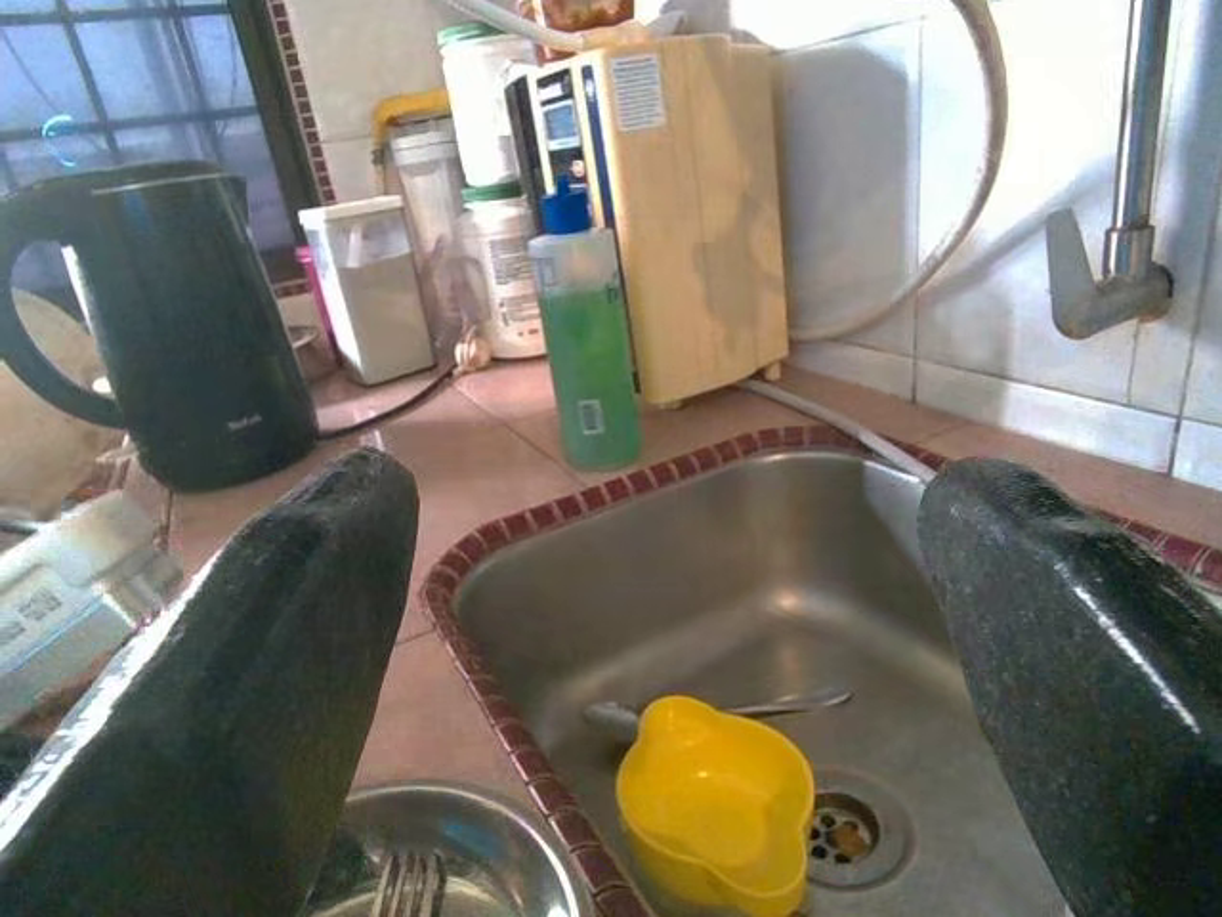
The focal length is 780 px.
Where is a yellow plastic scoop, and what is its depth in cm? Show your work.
Pixel: (722, 801)
Endpoints: (617, 806), (814, 806)
Size in the image = 814 - 617 = 197 px
Actual size ≈ 10.6 cm
Distance = focal length · actual size / size in the image = 780 · 10.6 / 197 = 42.0 cm
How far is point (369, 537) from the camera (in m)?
0.082
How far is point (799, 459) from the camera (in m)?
0.580
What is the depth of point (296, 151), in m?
1.109
